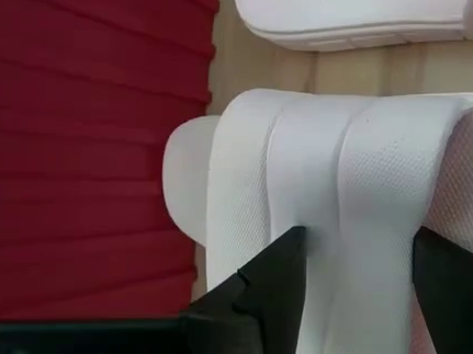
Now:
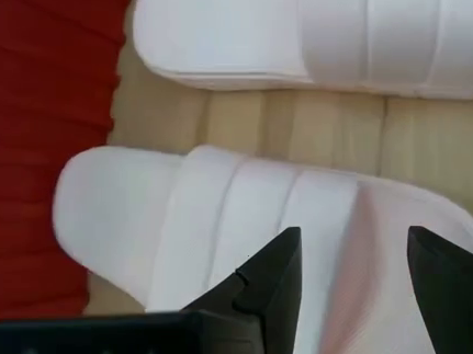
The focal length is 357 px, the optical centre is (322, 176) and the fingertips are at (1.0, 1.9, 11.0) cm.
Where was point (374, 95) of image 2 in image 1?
out of view
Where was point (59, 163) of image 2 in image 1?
[163, 138]
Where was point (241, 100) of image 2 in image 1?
[355, 58]
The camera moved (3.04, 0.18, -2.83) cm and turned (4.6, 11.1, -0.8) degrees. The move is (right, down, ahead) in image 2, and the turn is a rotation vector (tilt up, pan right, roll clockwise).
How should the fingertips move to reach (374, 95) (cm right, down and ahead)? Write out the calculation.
Same point in image 1: out of view, so can't triangulate
Depth ≈ 17.4 cm
Right of the camera = (x − centre x) × depth / focal length = (374 − 322) × 17.4 / 357 = 2.5 cm
Down from the camera = (y − centre y) × depth / focal length = (95 − 176) × 17.4 / 357 = -3.9 cm
Offset = (right, down, depth) − fingertips = (2.5, -3.9, 17.4) − (1.0, 1.9, 11.0) = (1.5, -5.8, 6.4) cm
Between the fingers? no
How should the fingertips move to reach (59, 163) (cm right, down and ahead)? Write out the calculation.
Same point in image 1: (163, 138)
Lens distortion: small, but the shift is too small to rely on once the turn is undone
Depth ≈ 21.9 cm
Right of the camera ≈ -16.3 cm
Down from the camera ≈ -0.8 cm
Offset = (right, down, depth) − fingertips = (-16.3, -0.8, 21.9) − (1.0, 1.9, 11.0) = (-17.3, -2.7, 10.9) cm
Between the fingers? no
